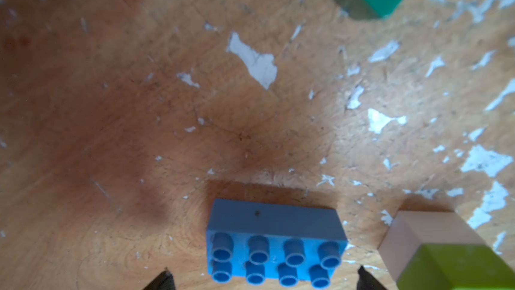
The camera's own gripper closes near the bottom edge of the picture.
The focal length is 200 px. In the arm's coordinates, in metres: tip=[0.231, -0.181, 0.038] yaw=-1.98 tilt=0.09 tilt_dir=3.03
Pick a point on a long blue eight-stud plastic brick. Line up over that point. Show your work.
Long blue eight-stud plastic brick: at (275, 241)
Spot straight below the gripper: (262, 274)
Offset right in the image ~ 0.005 m
Offset up in the image ~ 0.018 m
Image right, in the arm's axes = (cos(yaw), sin(yaw)) = (cos(-1.98), sin(-1.98)) = (-0.398, -0.917)
Image up, in the arm's axes = (-sin(yaw), cos(yaw)) = (0.917, -0.398)
Move = offset right * image right + offset up * image up = 0.005 * (-0.398, -0.917) + 0.018 * (0.917, -0.398) = (0.015, -0.012) m
New position = tip + move = (0.231, -0.181) + (0.015, -0.012) = (0.246, -0.193) m
Length of the move = sqrt(0.015**2 + (-0.012)**2) = 0.019 m
Lined up before the move (within 0.02 m)? 0.019 < 0.02, so yes
